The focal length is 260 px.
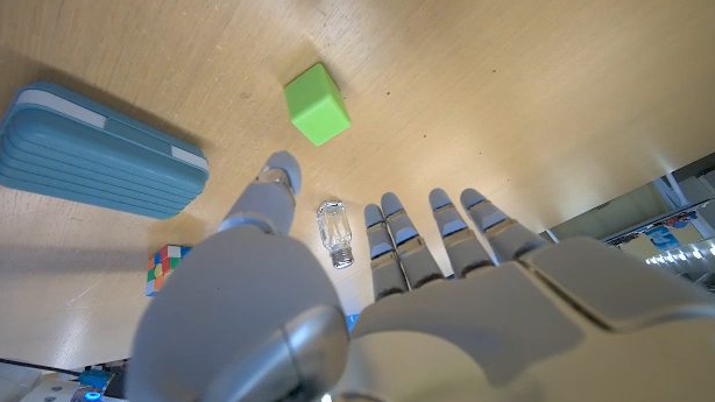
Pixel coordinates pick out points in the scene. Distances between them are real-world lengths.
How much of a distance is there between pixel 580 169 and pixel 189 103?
836 millimetres

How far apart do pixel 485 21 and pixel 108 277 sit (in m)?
0.618

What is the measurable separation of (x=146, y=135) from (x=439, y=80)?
0.285 metres

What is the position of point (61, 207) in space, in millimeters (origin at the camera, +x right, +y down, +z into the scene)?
(-317, 8, 286)

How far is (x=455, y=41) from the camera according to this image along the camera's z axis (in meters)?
0.256

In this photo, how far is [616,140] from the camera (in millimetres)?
568

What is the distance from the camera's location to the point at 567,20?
27.4 centimetres

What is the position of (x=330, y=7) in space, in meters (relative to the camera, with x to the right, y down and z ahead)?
(-0.020, -0.135, 0.203)

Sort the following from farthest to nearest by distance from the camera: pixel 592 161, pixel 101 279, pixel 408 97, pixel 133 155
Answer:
1. pixel 592 161
2. pixel 101 279
3. pixel 408 97
4. pixel 133 155

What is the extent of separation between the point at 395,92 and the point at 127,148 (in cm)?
24.3

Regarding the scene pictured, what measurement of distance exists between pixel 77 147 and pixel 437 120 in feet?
1.125

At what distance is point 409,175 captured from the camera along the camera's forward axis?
428mm

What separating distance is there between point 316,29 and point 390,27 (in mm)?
64

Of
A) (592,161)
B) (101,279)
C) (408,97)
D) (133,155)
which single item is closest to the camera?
(133,155)

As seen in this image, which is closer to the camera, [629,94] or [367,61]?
[367,61]

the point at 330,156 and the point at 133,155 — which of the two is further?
the point at 330,156

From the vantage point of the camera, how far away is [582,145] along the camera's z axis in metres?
0.535

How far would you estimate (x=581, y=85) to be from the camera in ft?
1.212

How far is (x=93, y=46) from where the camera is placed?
0.184m

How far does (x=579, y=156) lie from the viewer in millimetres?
582

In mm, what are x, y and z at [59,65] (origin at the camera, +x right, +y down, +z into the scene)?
(-205, -85, 188)

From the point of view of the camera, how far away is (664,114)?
1.750 ft

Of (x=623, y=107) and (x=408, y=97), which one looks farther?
(x=623, y=107)
